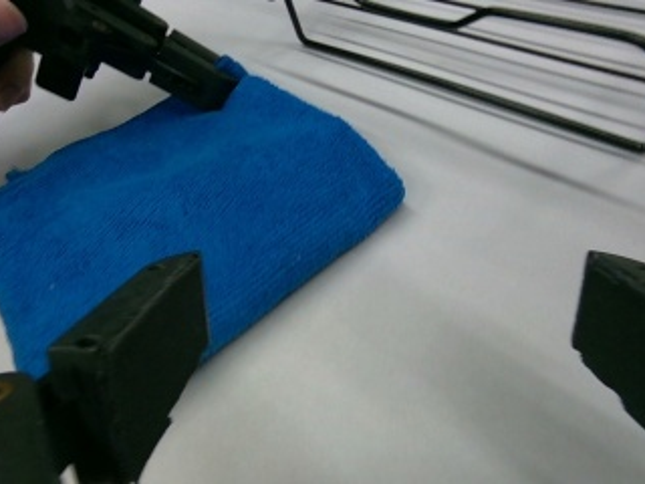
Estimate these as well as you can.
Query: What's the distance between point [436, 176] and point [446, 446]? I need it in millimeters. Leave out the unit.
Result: 107
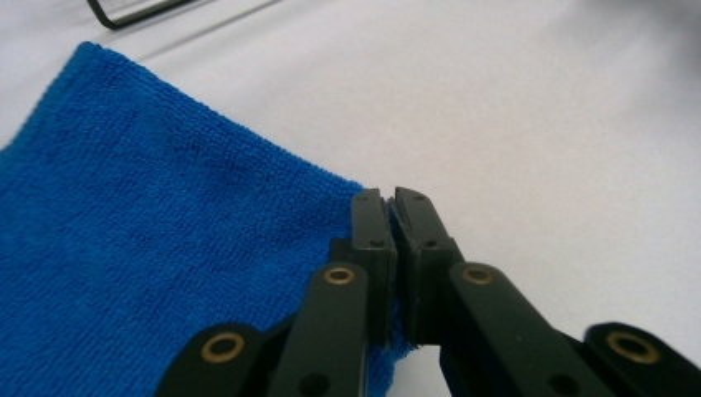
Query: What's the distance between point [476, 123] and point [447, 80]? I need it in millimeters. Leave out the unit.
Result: 30
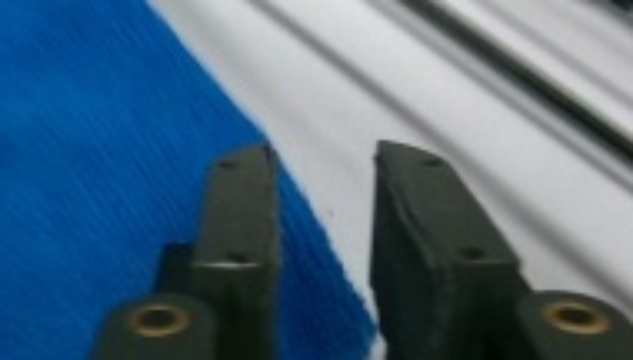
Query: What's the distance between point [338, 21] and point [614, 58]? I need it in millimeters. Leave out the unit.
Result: 62
